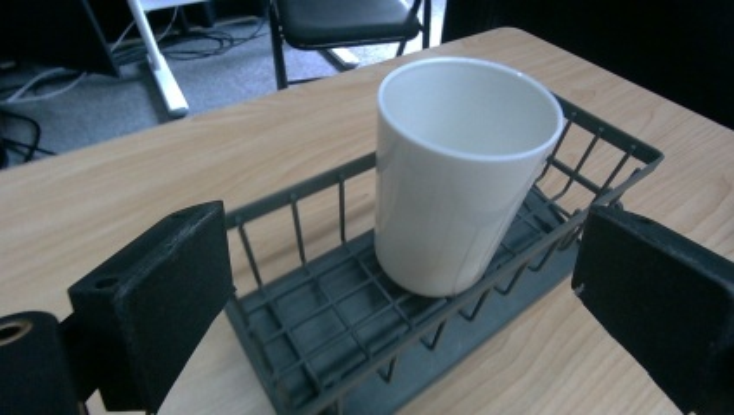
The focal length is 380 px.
[request] Check whether the surface at x=38, y=294 lies at a greater depth than the surface at x=385, y=66.
[reply] No
[request] Please report the distance between the lens and the surface at x=212, y=381. Report lengths in centimeters. Just the number.
[reply] 21.7
[request] What is the depth value of the surface at x=580, y=134? Report lengths in centimeters. Just the number.
[reply] 38.3
[request] If I drew a straight line from the surface at x=38, y=294 to the surface at x=534, y=363, how long would it be? Report lengths in centimeters. Just the number.
[reply] 32.4
[request] In this photo, does the surface at x=128, y=173 lie less than 60 centimetres from the point the shot was taken from?
[reply] Yes
[request] Find out if the surface at x=534, y=363 is farther than 10 centimetres from the camera
[reply] Yes
